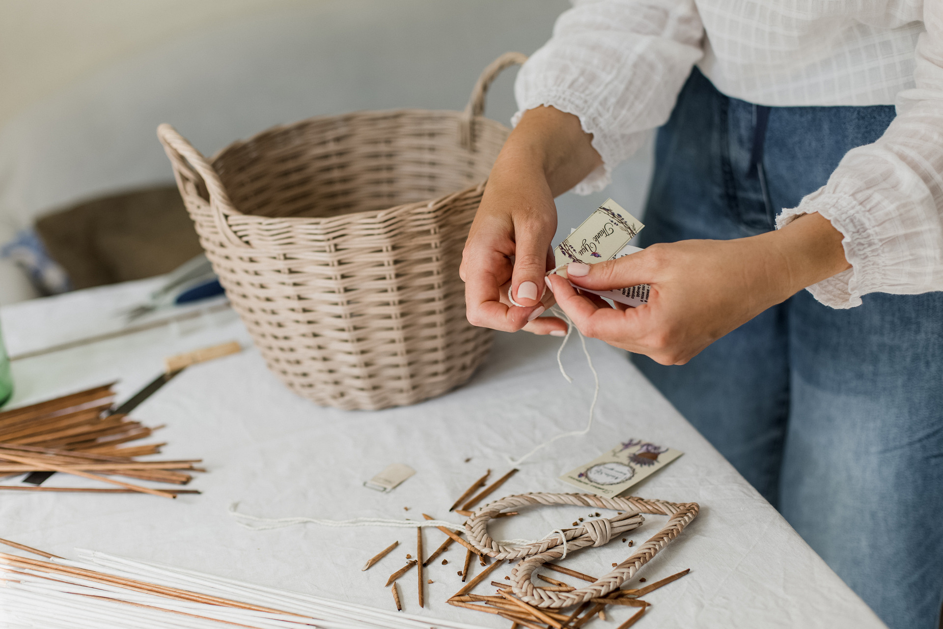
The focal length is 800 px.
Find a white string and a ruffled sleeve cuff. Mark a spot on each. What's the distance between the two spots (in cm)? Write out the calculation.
White string: at (370, 523), depth: about 50.9 cm
Ruffled sleeve cuff: at (591, 128), depth: about 57.8 cm
Difference across the image: about 30.7 cm
Depth difference = 57.8 - 50.9 = 6.9 cm
Distance = sqrt(difference across the image^2 + depth difference^2) = sqrt(30.7^2 + 6.9^2) = 31.5 cm
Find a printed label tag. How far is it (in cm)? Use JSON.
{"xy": [621, 468], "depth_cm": 53.2}
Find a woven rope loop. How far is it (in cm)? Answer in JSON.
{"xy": [578, 540], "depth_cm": 47.0}
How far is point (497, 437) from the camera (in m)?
0.584
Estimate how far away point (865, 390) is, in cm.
60.3
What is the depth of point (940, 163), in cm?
43.2
